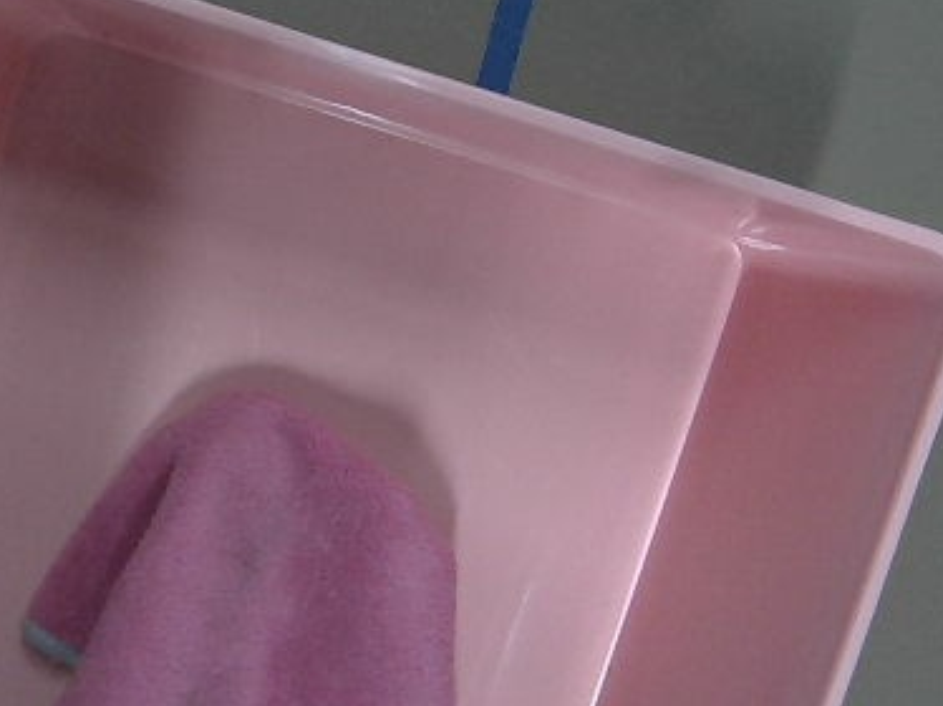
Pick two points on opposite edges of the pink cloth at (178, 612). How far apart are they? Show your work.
True size ≈ 12.8 cm
Edges: (28, 612), (455, 612)
Apparent size = 455 − 28 = 427 px
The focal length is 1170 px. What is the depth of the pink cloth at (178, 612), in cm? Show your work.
Distance from the camera = focal length × true size / apparent size = 1170 × 12.8 / 427 = 35.1 cm
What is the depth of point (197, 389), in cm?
35.4
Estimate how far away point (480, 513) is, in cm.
35.7
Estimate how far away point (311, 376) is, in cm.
35.4
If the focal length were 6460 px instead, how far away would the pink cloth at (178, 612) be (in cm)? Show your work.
Distance from the camera = focal length × true size / apparent size = 6460 × 12.8 / 427 = 193.6 cm
